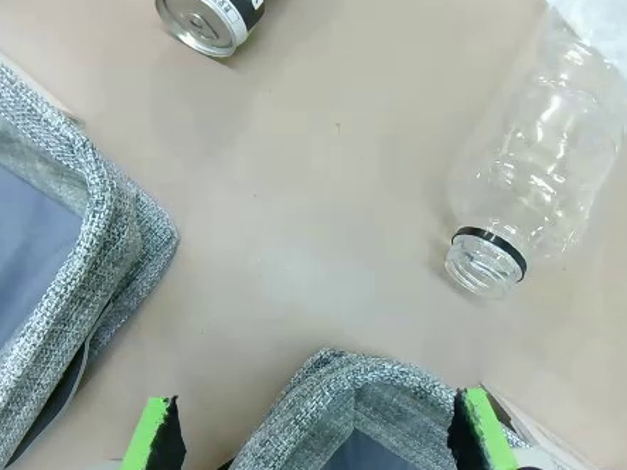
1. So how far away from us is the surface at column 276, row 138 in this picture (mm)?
283 millimeters
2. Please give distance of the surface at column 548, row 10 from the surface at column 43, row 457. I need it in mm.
454 millimeters
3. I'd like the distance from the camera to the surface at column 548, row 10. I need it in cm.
34.3 centimeters
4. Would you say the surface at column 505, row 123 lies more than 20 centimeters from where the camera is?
yes
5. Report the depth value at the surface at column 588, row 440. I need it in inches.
11.0 inches
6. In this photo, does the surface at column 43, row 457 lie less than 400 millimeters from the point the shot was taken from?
yes
